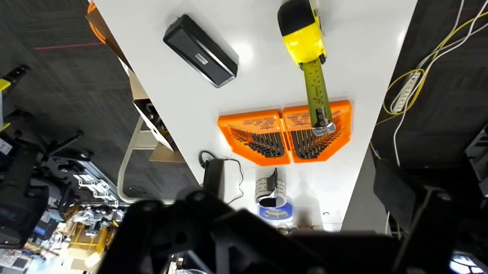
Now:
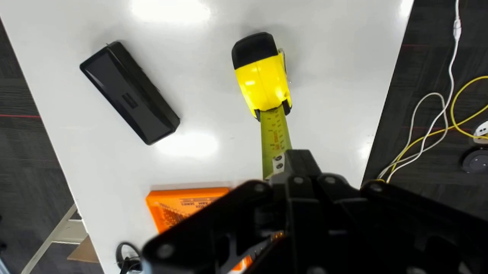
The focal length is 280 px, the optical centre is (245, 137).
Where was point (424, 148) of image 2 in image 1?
[473, 31]
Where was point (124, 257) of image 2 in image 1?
[204, 160]
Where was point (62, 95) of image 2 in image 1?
[148, 57]
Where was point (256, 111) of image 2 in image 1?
[300, 63]
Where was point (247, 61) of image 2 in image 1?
[291, 29]
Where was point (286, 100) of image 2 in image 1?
[322, 54]
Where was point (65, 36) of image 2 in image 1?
[145, 15]
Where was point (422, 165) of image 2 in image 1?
[468, 50]
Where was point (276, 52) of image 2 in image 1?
[313, 19]
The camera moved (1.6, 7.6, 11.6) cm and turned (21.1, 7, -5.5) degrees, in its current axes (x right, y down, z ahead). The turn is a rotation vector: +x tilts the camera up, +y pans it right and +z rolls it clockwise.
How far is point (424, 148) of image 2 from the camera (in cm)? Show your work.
Same point in image 1: (473, 31)
Lens distortion: small
Corrected for the turn = (473, 31) rotated by (-21.1, -7, 5.5) degrees = (415, 160)
Parallax in y = 160 - 148 = 12 px
Pixels from centre = 160 - 137 = 23 px
Depth = (focal length × move down - pixels from centre × move ahead) / parallax = (280 × 7.6 - 23 × 11.6) / 12 = (2128 - 266.8) / 12 = 1861.2 / 12 = 155.1 cm
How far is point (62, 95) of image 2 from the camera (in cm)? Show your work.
Same point in image 1: (148, 57)
Lens distortion: small
Corrected for the turn = (148, 57) rotated by (-21.1, -7, 5.5) degrees = (116, 150)
Parallax in y = 150 - 95 = 55 px
Pixels from centre = 150 - 137 = 13 px
Depth = (focal length × move down - pixels from centre × move ahead) / parallax = (280 × 7.6 - 13 × 11.6) / 55 = (2128 - 150.8) / 55 = 1977.2 / 55 = 35.9 cm
